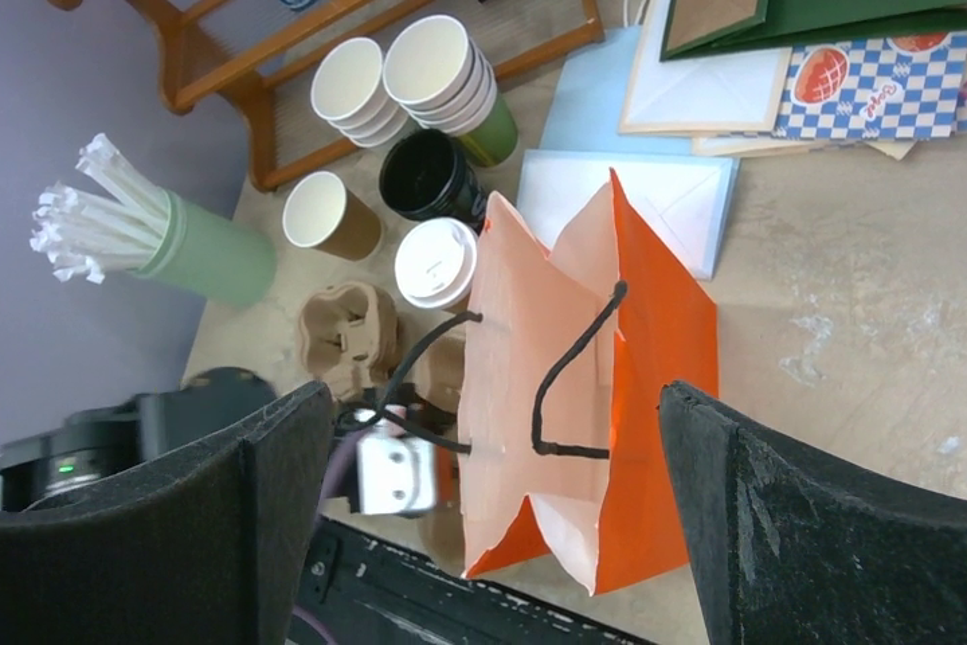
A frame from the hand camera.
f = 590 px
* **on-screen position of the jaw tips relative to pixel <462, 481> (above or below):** Above.
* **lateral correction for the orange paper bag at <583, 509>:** Right.
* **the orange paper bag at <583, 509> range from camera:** 27 cm.
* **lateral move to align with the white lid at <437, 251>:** 6 cm to the left.
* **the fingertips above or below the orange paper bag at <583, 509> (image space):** Above.
